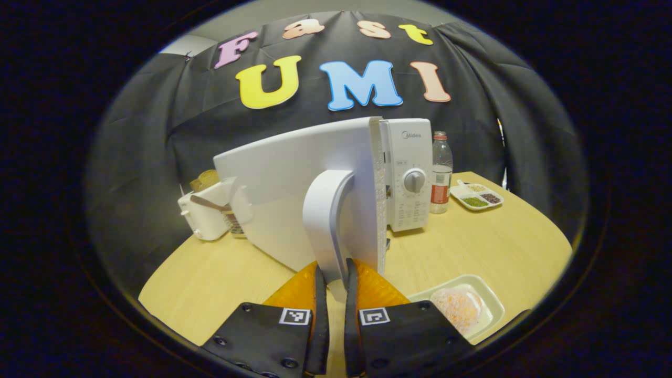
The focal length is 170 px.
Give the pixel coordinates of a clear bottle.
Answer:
[441,170]

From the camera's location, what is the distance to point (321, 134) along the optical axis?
107mm

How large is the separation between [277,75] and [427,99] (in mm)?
799

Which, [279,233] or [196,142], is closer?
[279,233]

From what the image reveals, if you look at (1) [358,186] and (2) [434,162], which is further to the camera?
(2) [434,162]

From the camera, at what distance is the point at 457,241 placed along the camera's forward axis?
29.1 centimetres

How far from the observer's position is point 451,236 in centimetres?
31.1

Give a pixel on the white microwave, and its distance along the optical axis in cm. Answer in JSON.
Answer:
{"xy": [409, 172], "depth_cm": 28.6}

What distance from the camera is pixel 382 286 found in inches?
3.56

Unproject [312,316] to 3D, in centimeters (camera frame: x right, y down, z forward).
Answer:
(-1.2, 7.1, 6.1)

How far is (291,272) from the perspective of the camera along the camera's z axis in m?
0.31

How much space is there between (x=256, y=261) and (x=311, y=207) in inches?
13.83

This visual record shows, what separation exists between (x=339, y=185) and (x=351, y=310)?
0.269 ft

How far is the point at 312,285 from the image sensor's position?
0.10 metres

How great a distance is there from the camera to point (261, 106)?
0.66 metres

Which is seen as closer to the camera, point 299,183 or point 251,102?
point 299,183

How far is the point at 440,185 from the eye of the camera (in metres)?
0.37

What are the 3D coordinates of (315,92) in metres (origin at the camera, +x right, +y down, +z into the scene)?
(-0.096, -0.545, 0.675)

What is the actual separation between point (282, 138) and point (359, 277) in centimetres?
13.8
